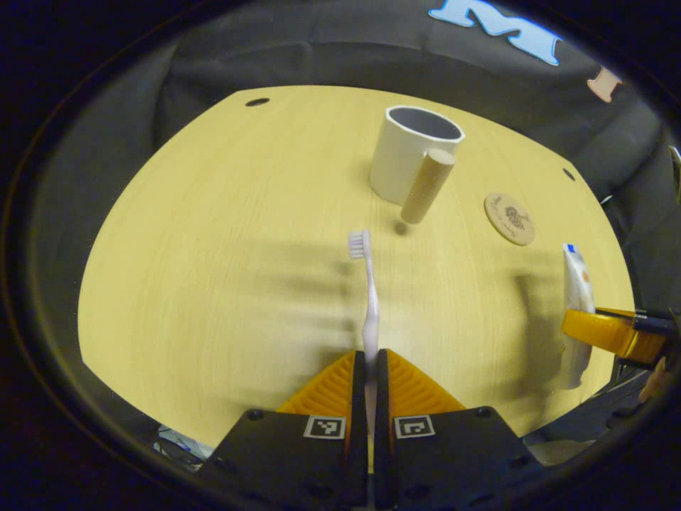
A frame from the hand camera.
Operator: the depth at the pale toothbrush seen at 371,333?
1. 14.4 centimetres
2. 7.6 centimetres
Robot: 1. 14.4 centimetres
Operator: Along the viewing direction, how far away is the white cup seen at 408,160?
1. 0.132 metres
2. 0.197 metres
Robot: 2. 0.197 metres
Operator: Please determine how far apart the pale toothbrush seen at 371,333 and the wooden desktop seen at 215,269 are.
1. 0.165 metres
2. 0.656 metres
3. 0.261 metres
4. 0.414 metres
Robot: 1. 0.165 metres
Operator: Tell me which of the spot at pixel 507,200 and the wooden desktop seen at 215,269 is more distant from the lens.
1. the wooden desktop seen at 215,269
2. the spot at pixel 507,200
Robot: 2. the spot at pixel 507,200
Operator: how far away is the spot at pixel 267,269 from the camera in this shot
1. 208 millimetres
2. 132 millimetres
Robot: 1. 208 millimetres
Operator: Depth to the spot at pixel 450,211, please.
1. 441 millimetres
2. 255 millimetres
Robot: 2. 255 millimetres
